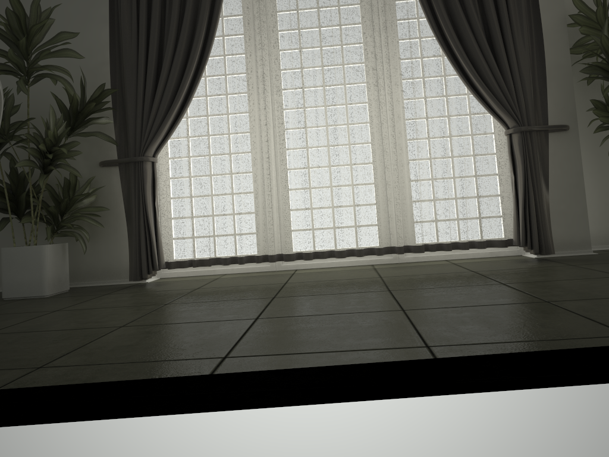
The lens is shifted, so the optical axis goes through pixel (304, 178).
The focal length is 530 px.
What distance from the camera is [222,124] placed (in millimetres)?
4067

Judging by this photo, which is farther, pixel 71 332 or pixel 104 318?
pixel 104 318

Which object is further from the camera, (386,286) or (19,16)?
(19,16)

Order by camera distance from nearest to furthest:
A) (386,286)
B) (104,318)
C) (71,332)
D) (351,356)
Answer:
(351,356) < (71,332) < (104,318) < (386,286)

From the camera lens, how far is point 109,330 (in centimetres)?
218

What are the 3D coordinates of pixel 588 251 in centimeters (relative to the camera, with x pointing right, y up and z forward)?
(211, -54, 391)

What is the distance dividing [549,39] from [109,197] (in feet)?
12.0

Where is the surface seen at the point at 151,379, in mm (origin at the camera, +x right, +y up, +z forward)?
(-517, -680, 1781)

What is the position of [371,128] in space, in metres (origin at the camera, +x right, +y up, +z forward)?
(0.51, 0.38, 3.98)

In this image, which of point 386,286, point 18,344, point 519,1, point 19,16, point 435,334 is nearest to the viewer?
point 435,334

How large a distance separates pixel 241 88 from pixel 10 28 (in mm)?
1615

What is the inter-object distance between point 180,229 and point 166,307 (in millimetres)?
1386

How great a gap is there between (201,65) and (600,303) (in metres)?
3.04

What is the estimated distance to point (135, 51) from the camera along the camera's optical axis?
4004 mm

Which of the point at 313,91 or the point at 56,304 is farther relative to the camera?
the point at 313,91

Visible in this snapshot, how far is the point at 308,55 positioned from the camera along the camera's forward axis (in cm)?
413

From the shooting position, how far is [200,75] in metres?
3.96

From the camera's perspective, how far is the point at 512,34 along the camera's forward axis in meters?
3.82

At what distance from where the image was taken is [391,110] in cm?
398

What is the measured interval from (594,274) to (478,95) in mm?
1515

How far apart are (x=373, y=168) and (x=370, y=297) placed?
5.09ft

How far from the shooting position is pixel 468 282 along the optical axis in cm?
287

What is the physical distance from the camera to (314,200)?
13.3 ft
